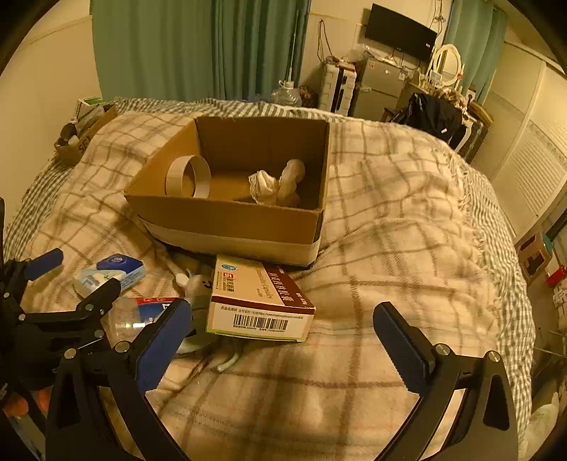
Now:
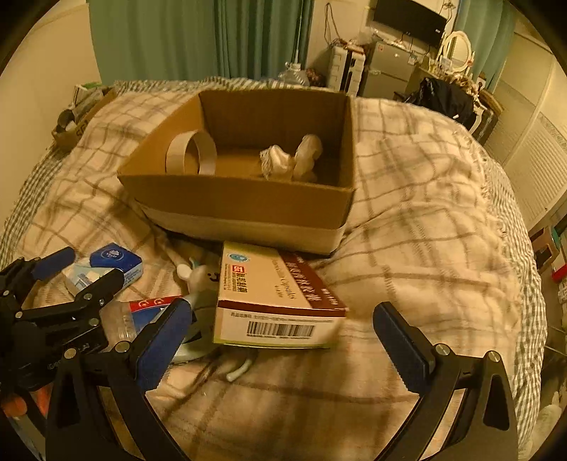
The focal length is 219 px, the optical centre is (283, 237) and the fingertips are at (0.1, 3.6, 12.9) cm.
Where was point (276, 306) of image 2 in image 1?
[256, 302]
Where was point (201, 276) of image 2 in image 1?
[197, 283]
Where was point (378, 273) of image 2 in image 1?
[345, 281]
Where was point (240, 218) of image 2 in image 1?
[230, 235]
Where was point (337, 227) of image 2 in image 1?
[311, 243]
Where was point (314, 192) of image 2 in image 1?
[291, 213]
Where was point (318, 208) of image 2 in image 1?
[294, 227]
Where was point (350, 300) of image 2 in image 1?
[320, 303]
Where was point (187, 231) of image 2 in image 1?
[185, 245]
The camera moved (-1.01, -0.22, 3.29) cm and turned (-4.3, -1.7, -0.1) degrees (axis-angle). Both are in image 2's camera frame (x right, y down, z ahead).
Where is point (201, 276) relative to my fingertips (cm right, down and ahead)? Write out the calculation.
Same point in image 1: (197, 283)
Lens distortion: too large to triangulate
Estimated depth ≈ 18.5 cm
Right of the camera ≈ -7.4 cm
Down from the camera ≈ 3.5 cm
Offset = (right, down, depth) − fingertips = (-7.4, 3.5, 18.5) − (0.1, 3.6, 12.9) = (-7.5, -0.1, 5.6) cm
Between the fingers? no
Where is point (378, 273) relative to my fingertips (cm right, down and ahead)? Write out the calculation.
Same point in image 1: (345, 281)
Lens distortion: too large to triangulate
Estimated depth ≈ 14.5 cm
Right of the camera ≈ 6.8 cm
Down from the camera ≈ 2.6 cm
Offset = (right, down, depth) − fingertips = (6.8, 2.6, 14.5) − (0.1, 3.6, 12.9) = (6.7, -1.0, 1.6) cm
Between the fingers? no
